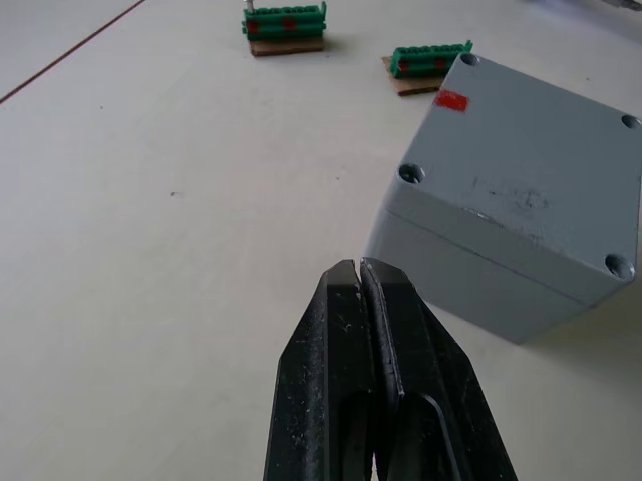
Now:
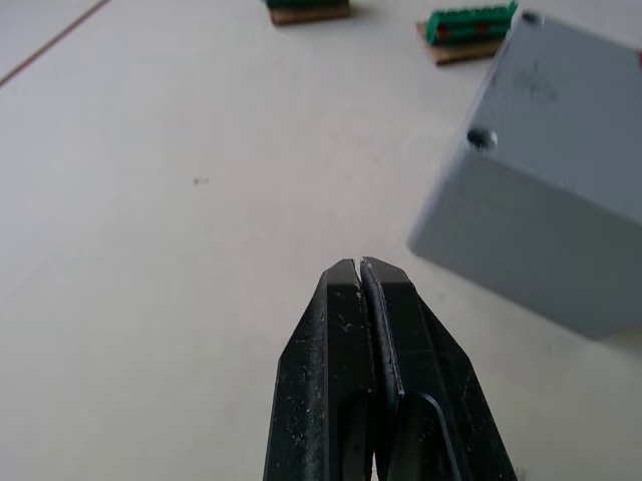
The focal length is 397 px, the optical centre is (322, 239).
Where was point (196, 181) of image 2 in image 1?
[172, 193]
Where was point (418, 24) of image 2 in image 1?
[384, 58]
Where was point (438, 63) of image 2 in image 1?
[400, 94]
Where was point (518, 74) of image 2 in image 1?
[449, 113]
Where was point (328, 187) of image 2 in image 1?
[293, 204]
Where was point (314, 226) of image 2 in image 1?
[278, 239]
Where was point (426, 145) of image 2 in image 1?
[384, 169]
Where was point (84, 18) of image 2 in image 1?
[80, 44]
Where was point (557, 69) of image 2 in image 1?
[484, 109]
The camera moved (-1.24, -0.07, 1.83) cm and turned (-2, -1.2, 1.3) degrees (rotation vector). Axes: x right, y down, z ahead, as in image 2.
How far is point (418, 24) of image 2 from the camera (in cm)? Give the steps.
In image 1: (384, 58)
Lens distortion: small
Without the rotation = (384, 58) rotated by (2, 1.2, -1.3) degrees = (389, 39)
Shift in x = 389 - 418 = -29 px
Pixels from centre = 389 - 322 = 67 px
Depth = (focal length × move right - pixels from centre × move ahead) / shift = (397 × (-1.24) - 67 × 1.83) / (-29) = (-492.28 - 122.61) / (-29) = -614.89 / (-29) = 21.2 cm
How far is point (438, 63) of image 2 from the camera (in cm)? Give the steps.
In image 1: (400, 94)
Lens distortion: small
Without the rotation = (400, 94) rotated by (2, 1.2, -1.3) degrees = (406, 76)
Shift in x = 406 - 438 = -32 px
Pixels from centre = 406 - 322 = 84 px
Depth = (focal length × move right - pixels from centre × move ahead) / shift = (397 × (-1.24) - 84 × 1.83) / (-32) = (-492.28 - 153.72) / (-32) = -646 / (-32) = 20.2 cm
